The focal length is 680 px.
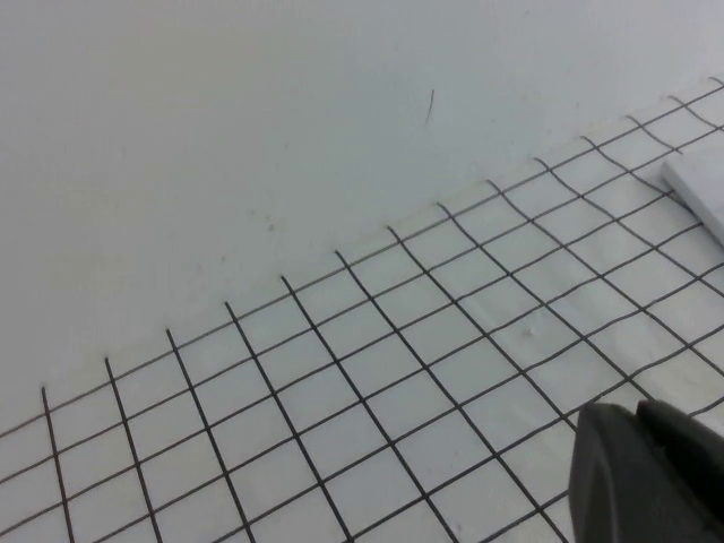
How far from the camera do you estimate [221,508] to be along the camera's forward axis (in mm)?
439

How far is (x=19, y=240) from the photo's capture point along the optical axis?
467 millimetres

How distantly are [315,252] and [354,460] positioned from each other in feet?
0.695

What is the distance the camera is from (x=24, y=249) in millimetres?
472

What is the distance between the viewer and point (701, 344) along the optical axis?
47.2 centimetres

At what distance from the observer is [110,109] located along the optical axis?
0.442 metres

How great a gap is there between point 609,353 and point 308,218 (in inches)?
10.20

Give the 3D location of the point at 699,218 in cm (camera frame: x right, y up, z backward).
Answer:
(28.1, 5.1, -56.6)

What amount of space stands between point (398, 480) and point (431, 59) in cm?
32.0

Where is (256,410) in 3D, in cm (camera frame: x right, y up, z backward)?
(-7.4, -9.4, -49.5)

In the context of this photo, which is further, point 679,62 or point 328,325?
point 679,62

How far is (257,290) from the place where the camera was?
59.2 centimetres

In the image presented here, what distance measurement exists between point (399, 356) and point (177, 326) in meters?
0.195

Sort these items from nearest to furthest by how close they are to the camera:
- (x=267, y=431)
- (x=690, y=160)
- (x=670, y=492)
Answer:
(x=670, y=492) → (x=267, y=431) → (x=690, y=160)

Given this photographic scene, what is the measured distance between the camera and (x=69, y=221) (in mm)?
475

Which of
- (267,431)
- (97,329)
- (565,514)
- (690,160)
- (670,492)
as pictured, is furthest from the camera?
(690,160)

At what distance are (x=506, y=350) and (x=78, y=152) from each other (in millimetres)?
322

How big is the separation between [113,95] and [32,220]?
0.103m

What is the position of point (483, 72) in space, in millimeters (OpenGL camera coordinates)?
(105, 173, -572)

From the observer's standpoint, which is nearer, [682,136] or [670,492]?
[670,492]

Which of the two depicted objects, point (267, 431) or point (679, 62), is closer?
point (267, 431)

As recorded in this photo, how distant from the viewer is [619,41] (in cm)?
62.3

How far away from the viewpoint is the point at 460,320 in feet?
1.720
